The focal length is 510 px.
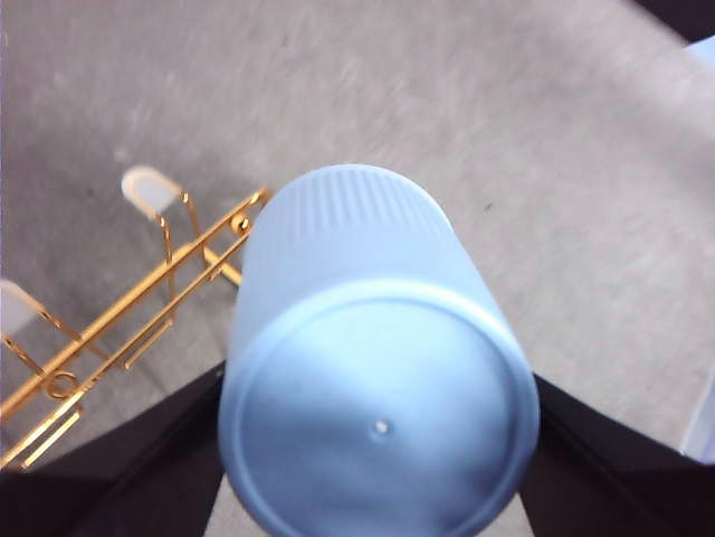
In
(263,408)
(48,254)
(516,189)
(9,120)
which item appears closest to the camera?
(263,408)

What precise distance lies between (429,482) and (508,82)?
52.5 centimetres

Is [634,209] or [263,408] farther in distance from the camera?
[634,209]

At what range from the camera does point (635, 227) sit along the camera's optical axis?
506 mm

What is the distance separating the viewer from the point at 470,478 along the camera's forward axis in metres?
0.094

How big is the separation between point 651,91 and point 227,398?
0.651 meters

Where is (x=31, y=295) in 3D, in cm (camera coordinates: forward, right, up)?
(35.9, -23.5, -1.9)

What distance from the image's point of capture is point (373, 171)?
133mm

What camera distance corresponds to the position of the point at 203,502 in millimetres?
107

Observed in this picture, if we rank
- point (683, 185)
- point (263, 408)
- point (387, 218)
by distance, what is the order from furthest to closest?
1. point (683, 185)
2. point (387, 218)
3. point (263, 408)

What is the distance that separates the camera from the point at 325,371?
8.6 centimetres

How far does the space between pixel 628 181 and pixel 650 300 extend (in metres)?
0.128

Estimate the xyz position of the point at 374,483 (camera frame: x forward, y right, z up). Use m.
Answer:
(0.092, 0.002, -0.039)

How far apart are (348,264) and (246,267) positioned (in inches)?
1.43

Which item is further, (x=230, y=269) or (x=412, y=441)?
(x=230, y=269)

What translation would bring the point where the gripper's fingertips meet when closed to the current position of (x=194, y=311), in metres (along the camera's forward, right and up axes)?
(0.249, -0.128, -0.005)

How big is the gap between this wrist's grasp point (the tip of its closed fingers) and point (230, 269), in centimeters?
28.4

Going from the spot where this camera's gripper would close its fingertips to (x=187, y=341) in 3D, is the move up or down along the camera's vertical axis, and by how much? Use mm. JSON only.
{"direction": "down", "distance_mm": 26}

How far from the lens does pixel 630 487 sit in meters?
0.075

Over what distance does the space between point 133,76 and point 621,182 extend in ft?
1.565

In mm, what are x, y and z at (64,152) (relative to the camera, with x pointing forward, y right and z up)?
(402, -238, 92)

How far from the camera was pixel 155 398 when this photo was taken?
1.160ft

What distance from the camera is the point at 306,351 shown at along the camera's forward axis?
8.5 centimetres

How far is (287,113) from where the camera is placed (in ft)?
1.521

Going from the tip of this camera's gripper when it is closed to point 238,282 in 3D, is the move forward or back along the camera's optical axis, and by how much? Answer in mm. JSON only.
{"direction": "forward", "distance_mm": 259}

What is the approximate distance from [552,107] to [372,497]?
533mm

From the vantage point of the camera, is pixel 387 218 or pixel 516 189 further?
pixel 516 189
